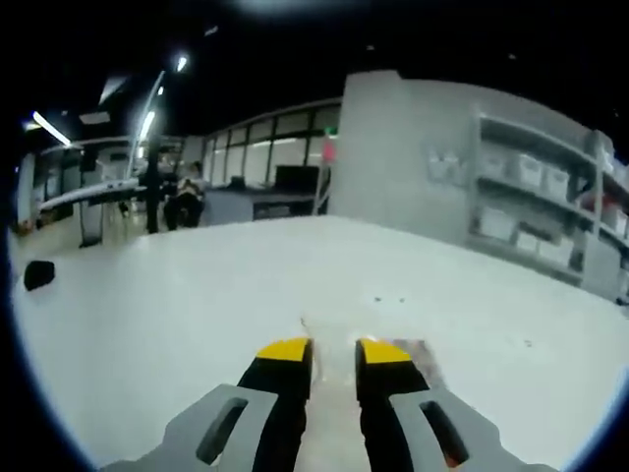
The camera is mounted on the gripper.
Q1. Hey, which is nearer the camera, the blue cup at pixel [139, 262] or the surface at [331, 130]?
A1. no blue cup in this image

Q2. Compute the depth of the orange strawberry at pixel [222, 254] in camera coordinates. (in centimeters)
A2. not in this picture

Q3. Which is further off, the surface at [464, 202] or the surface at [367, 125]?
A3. the surface at [367, 125]

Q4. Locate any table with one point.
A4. [177, 324]

